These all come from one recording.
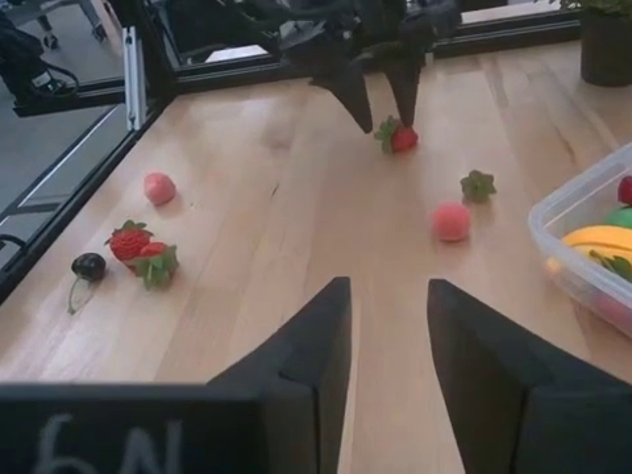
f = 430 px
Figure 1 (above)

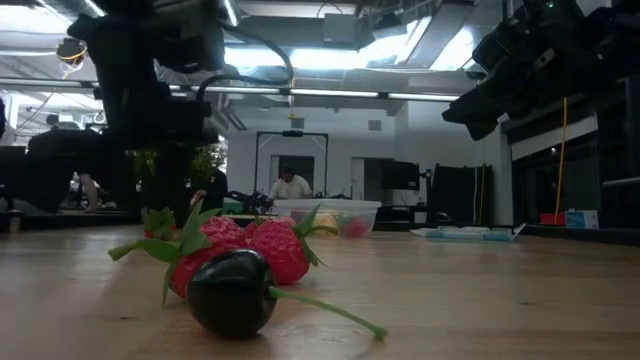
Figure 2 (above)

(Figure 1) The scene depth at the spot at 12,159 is 319.6 cm.
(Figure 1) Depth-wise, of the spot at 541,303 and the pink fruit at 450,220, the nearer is the spot at 541,303.
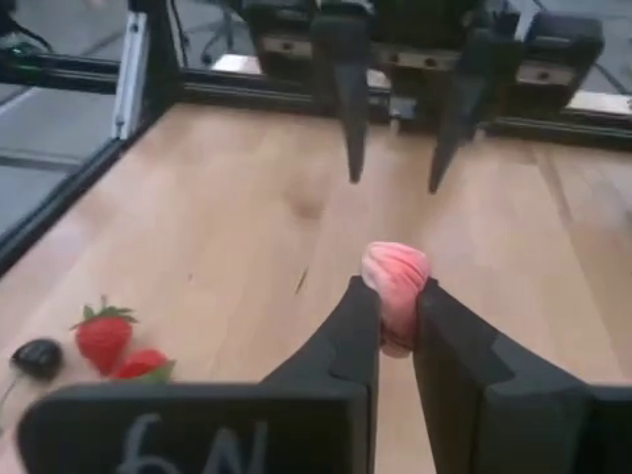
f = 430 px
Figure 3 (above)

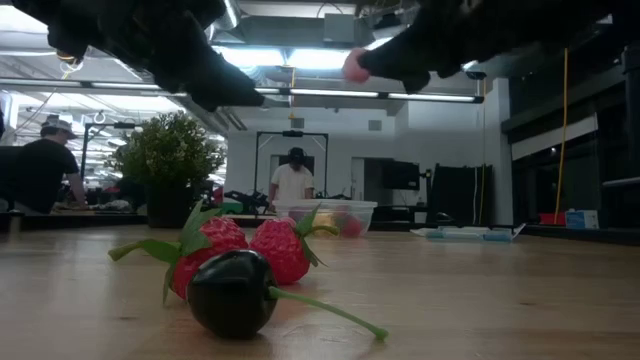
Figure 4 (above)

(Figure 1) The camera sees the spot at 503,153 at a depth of 40.2 cm.
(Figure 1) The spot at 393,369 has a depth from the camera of 26.4 cm.
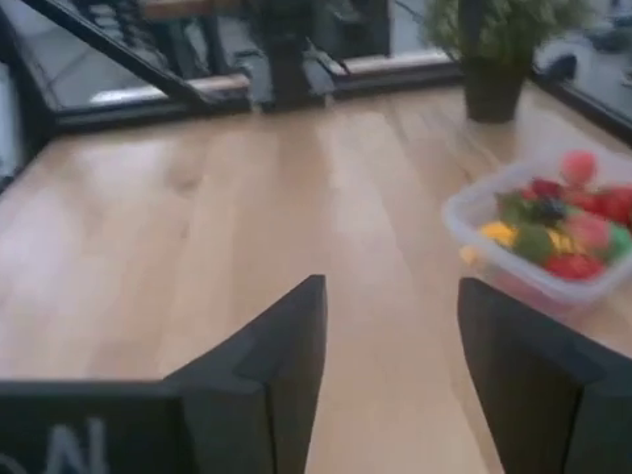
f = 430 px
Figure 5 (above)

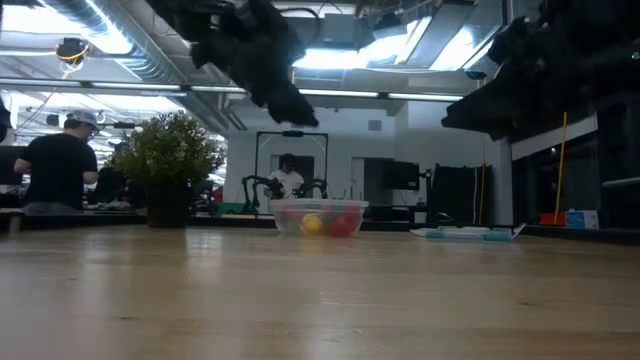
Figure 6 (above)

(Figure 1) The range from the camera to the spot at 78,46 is 476.4 cm.
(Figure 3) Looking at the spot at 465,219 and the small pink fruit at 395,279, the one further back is the spot at 465,219.
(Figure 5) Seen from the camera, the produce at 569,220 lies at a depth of 28.7 cm.
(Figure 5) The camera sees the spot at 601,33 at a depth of 331.4 cm.
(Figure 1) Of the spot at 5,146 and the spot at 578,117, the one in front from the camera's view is the spot at 578,117.
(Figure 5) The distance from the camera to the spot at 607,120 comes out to 47.5 cm.
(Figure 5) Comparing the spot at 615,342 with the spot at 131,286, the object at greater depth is the spot at 131,286.
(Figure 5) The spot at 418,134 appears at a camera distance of 52.4 cm.
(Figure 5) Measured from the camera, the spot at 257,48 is 61.1 cm away.
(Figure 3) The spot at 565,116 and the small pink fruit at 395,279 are 57.4 cm apart.
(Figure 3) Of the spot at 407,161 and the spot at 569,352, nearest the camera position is the spot at 569,352.
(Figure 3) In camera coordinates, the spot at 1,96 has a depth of 279.1 cm.
